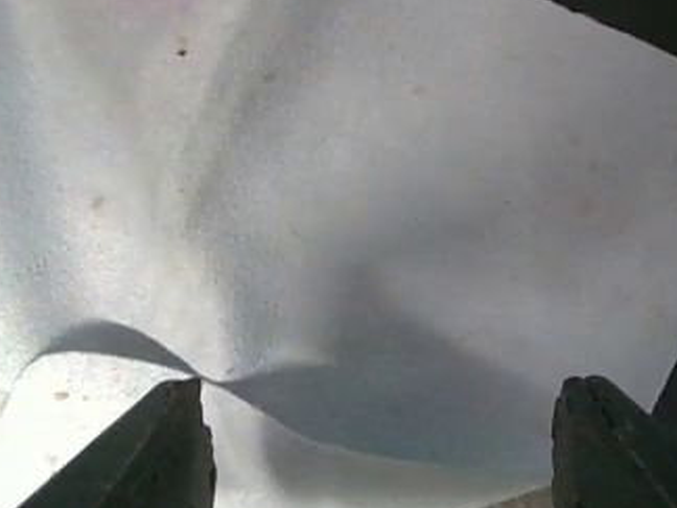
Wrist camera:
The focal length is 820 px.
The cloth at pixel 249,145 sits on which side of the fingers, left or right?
left
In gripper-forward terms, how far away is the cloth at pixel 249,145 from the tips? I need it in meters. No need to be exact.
0.03 metres
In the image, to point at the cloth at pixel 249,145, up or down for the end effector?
up
